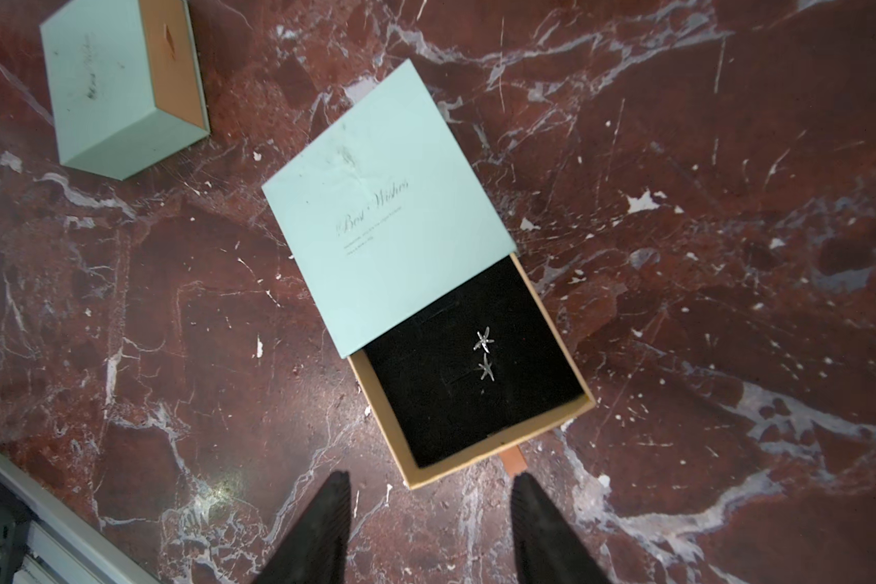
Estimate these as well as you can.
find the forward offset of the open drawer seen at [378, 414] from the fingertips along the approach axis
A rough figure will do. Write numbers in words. Six centimetres.
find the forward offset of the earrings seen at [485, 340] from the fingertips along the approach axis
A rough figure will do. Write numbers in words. Seven centimetres.
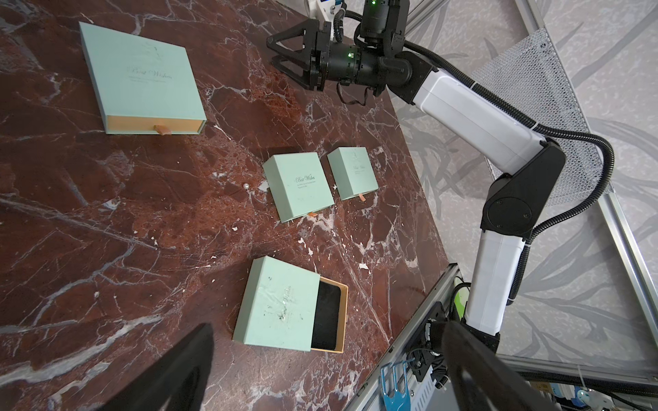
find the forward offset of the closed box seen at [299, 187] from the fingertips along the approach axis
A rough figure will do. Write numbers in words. Twenty-six centimetres.
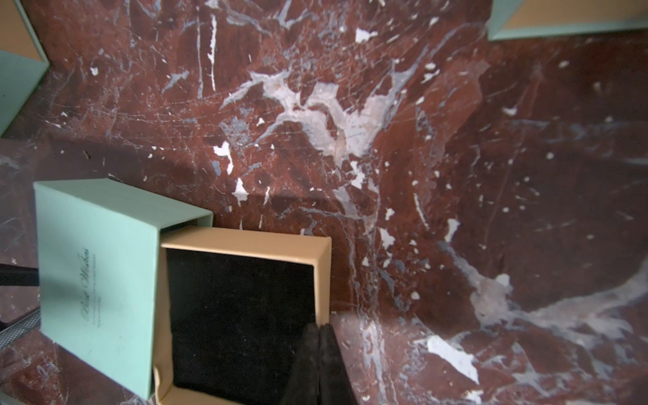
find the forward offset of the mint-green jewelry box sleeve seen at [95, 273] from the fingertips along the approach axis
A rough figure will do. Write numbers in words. Three centimetres.
